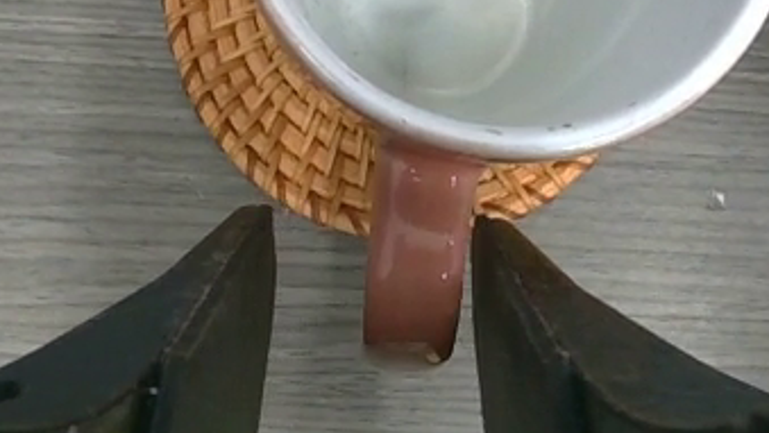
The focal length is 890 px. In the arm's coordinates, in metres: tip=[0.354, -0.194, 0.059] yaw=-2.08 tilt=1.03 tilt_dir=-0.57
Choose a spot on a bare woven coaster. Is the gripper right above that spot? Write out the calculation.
Bare woven coaster: pixel (302, 148)
Where the gripper would land: (368, 230)
Offset right in the picture ≈ -0.011 m
Offset up in the picture ≈ 0.018 m
Picture right, in the arm's axes = (cos(yaw), sin(yaw)) = (cos(-2.08), sin(-2.08)) = (-0.487, -0.873)
Picture up, in the arm's axes = (-sin(yaw), cos(yaw)) = (0.873, -0.487)
Move = offset right × picture right + offset up × picture up = -0.011 × (-0.487, -0.873) + 0.018 × (0.873, -0.487) = (0.021, 0.001) m
New position = tip + move = (0.354, -0.194) + (0.021, 0.001) = (0.375, -0.193) m
Distance to move = √(0.021² + 0.001²) = 0.021 m
Lined up (within 0.02 m)? 0.021 ≥ 0.02, so no
